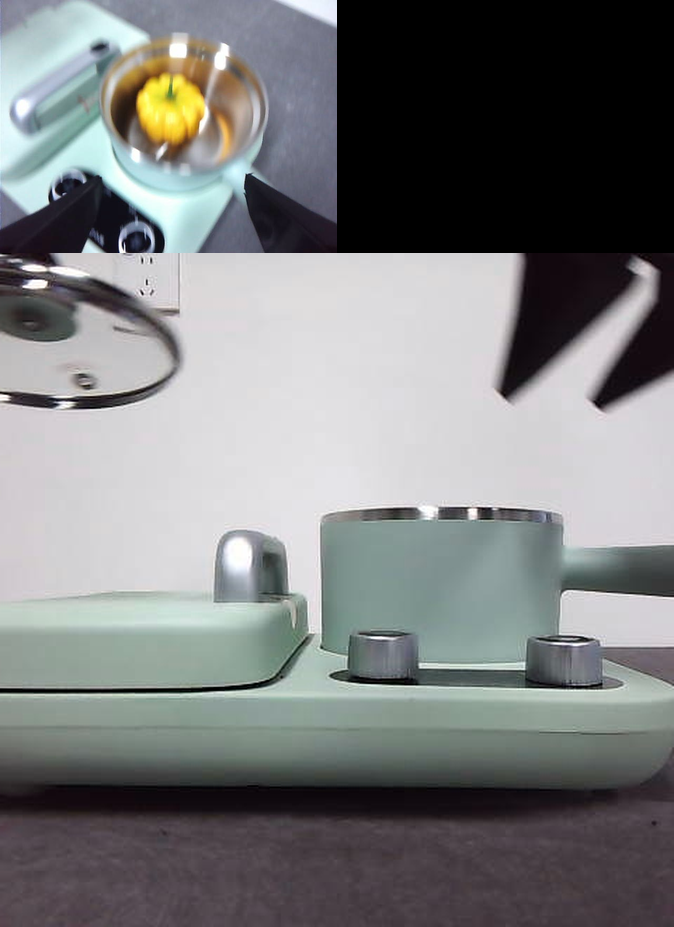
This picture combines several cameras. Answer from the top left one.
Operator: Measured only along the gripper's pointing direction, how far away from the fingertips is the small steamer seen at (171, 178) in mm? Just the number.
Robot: 69
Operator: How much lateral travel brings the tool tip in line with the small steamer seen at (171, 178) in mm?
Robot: 2 left
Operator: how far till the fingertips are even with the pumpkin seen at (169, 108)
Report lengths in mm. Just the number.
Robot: 139
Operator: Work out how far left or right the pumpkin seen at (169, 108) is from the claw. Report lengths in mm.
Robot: 4 left
